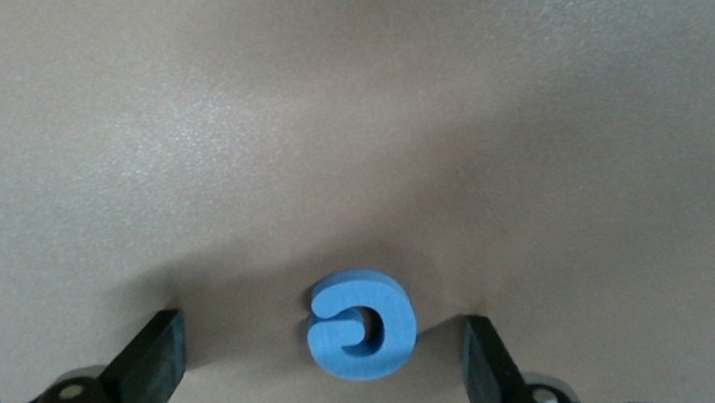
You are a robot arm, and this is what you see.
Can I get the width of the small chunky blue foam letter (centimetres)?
3.1
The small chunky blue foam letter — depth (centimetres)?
14.1
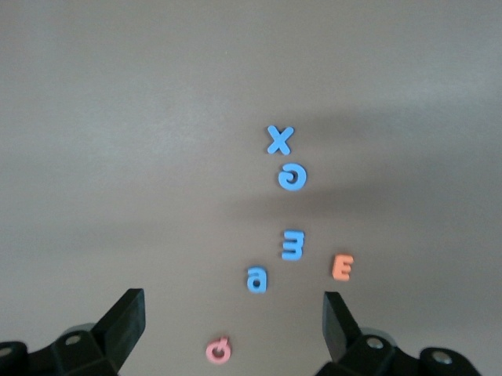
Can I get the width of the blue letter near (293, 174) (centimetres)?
3.3
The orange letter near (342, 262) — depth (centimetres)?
38.4
